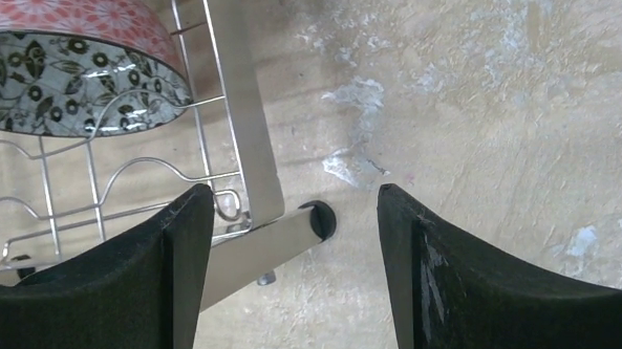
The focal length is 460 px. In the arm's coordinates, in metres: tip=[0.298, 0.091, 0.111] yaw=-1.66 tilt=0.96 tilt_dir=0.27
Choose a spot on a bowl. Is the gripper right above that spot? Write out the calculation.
Bowl: at (40, 57)
Going straight down, the gripper lands at: (382, 171)
Error right in the picture ≈ -0.165 m
Error up in the picture ≈ 0.061 m
Picture right, in the arm's axes = (cos(yaw), sin(yaw)) = (cos(-1.66), sin(-1.66)) = (-0.089, -0.996)
Picture up, in the arm's axes = (-sin(yaw), cos(yaw)) = (0.996, -0.089)
Move = error right × picture right + error up × picture up = -0.165 × (-0.089, -0.996) + 0.061 × (0.996, -0.089) = (0.075, 0.159) m
Target = tip + move = (0.298, 0.091) + (0.075, 0.159) = (0.373, 0.250) m
Length of the move = √(0.075² + 0.159²) = 0.176 m
Lined up (within 0.02 m)? 0.176 ≥ 0.02, so no
